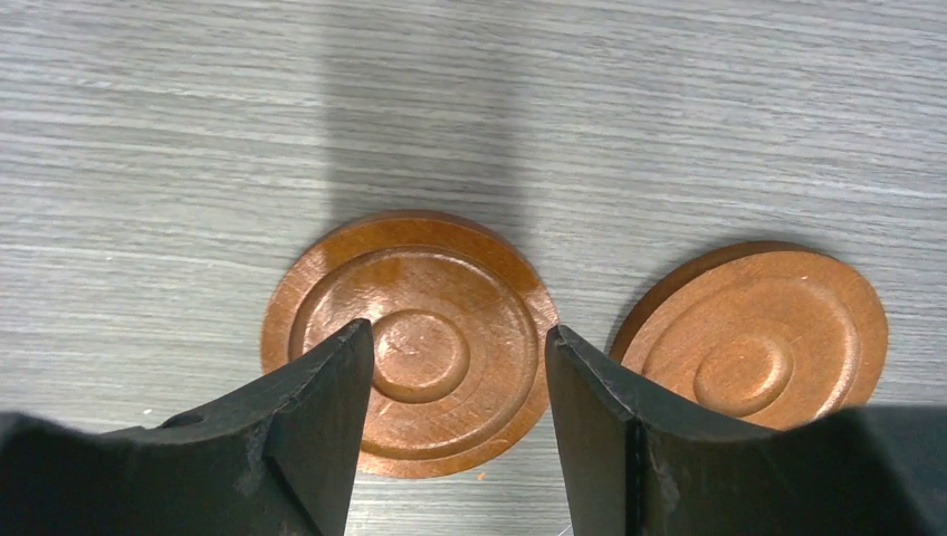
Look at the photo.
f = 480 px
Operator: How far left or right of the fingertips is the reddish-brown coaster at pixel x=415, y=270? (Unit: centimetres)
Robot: 1.5 centimetres left
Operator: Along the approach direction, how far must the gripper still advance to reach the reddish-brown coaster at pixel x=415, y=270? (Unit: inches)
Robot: 1.0 inches
